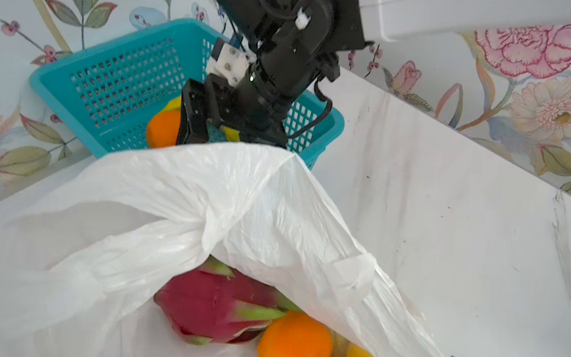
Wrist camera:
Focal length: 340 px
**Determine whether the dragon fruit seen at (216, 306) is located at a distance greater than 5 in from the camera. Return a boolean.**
true

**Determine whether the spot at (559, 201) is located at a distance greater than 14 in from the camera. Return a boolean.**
true

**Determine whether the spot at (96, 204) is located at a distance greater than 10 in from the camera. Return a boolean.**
false

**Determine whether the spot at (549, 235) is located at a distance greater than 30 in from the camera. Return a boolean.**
false

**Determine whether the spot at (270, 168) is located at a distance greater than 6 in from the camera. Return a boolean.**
true

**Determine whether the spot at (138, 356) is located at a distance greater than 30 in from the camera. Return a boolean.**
false

